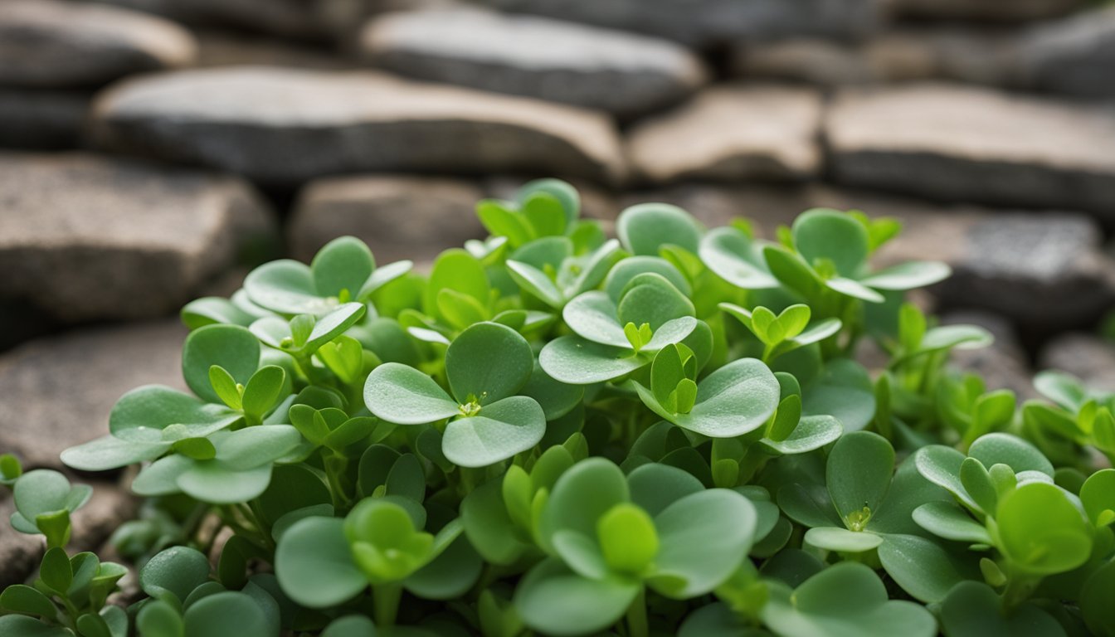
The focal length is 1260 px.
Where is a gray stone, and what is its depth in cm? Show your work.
Pixel: (347, 125)
Edge pixels: (97, 112), (619, 148)
Size in the image = √((619 − 97)² + (148 − 112)²) = 523 px
Actual size ≈ 21.0 cm
Distance from the camera = focal length × actual size / size in the image = 1260 × 21.0 / 523 = 50.6 cm
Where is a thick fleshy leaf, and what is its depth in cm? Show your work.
Pixel: (165, 415)
Edge pixels: (109, 415), (240, 416)
Size in the image = √((240 − 109)² + (416 − 415)²) = 131 px
Actual size ≈ 2.8 cm
Distance from the camera = focal length × actual size / size in the image = 1260 × 2.8 / 131 = 26.9 cm
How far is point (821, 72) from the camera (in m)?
0.644
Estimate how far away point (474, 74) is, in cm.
56.9
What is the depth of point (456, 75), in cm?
57.1
